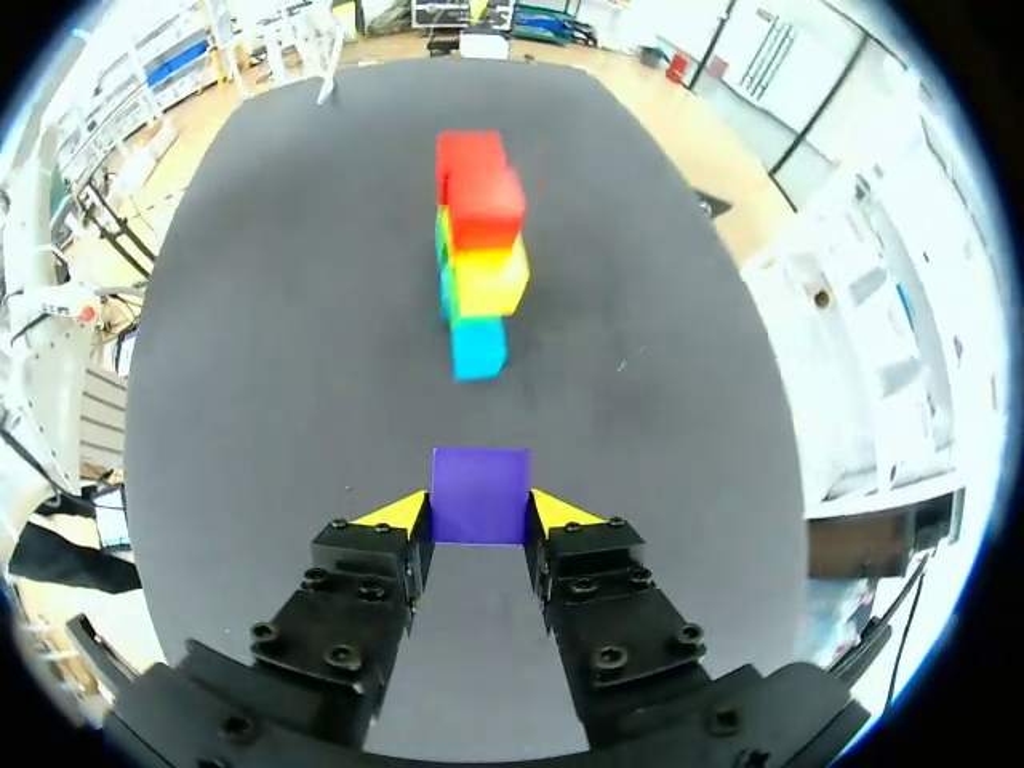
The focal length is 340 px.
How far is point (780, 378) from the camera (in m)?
0.272
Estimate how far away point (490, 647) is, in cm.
17.4
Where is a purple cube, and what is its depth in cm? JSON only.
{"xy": [477, 484], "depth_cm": 11.8}
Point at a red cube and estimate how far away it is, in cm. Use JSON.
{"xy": [460, 148], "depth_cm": 14.2}
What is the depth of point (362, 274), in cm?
24.9
